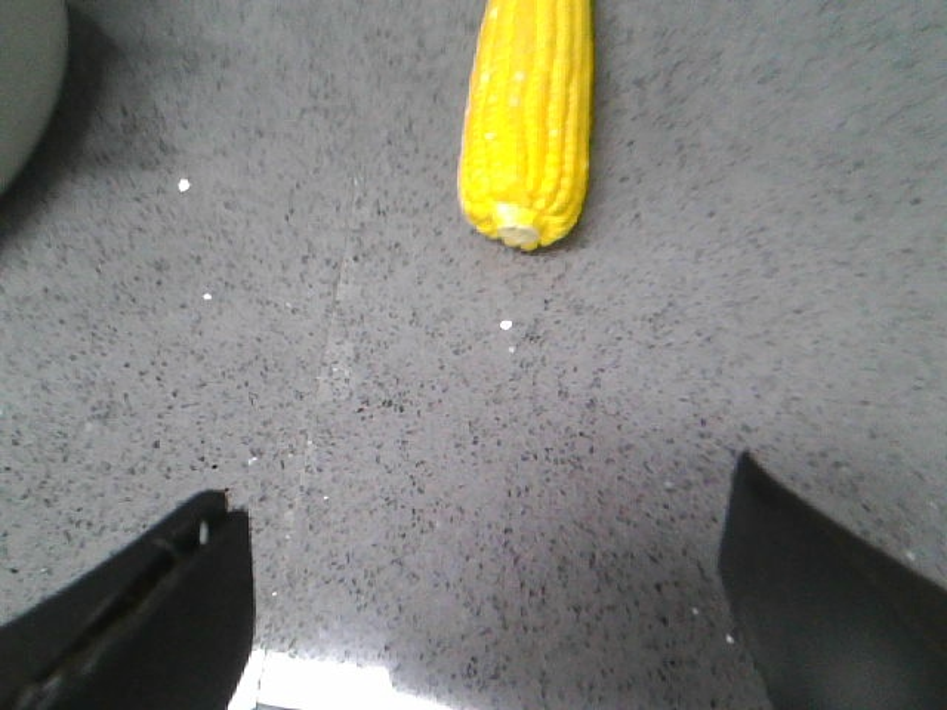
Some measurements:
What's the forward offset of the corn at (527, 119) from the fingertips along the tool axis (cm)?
19.2

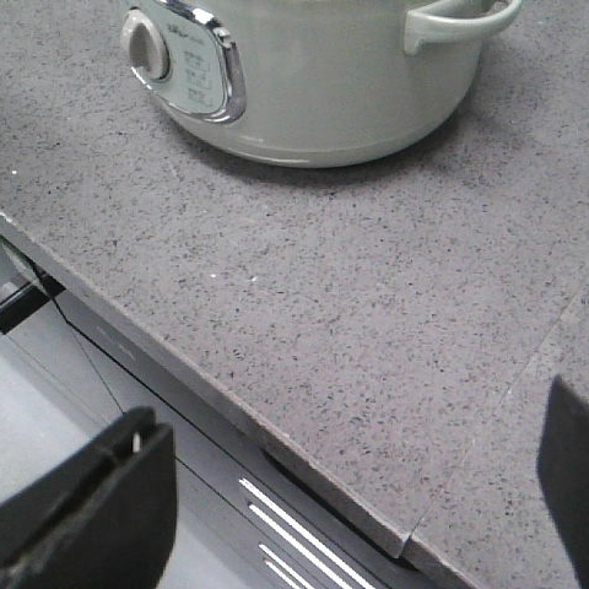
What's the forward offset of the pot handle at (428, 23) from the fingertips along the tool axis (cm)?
24.2

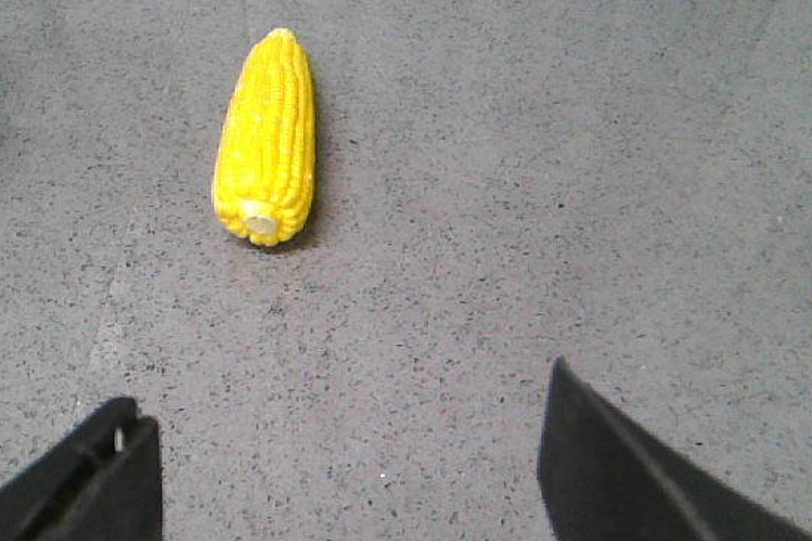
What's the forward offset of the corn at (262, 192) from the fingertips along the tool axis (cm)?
24.4

